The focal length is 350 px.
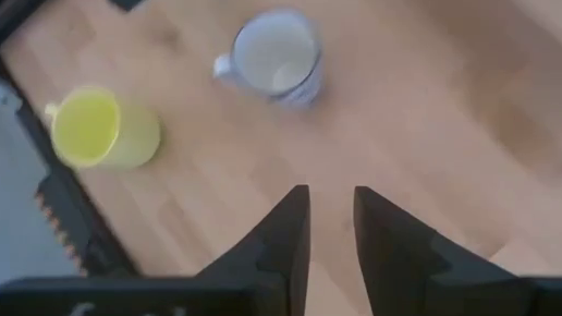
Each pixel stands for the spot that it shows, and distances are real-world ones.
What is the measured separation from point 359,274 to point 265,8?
13.71 inches

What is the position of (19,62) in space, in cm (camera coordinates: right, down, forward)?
(-39.6, -14.5, 55.3)

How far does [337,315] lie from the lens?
393 millimetres

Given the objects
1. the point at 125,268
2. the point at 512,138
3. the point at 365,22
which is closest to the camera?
the point at 512,138

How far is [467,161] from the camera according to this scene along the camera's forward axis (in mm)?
371

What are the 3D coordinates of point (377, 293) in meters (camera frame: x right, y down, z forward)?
(0.024, 0.033, 0.086)

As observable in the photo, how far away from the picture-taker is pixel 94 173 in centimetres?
49.9

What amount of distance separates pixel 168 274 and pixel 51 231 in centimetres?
18.5

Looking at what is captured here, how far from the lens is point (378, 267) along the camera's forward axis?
84 millimetres

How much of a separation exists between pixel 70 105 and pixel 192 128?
136 millimetres

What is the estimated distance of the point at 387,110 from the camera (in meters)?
0.40

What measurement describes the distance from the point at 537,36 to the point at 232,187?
15.44 inches

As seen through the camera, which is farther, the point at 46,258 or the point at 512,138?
the point at 46,258

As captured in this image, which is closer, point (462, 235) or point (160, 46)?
point (462, 235)

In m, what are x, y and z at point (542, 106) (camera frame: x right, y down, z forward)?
(0.284, -0.056, 0.356)

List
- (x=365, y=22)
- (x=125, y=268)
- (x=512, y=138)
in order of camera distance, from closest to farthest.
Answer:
1. (x=512, y=138)
2. (x=365, y=22)
3. (x=125, y=268)

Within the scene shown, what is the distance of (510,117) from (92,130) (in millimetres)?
484

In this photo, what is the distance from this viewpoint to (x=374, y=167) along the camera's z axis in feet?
1.30

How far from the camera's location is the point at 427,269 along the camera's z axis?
6.0 cm

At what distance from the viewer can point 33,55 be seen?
0.55 m

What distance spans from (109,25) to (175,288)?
573 mm

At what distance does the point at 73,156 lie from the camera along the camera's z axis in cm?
40.0

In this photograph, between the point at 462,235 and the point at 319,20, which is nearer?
the point at 462,235
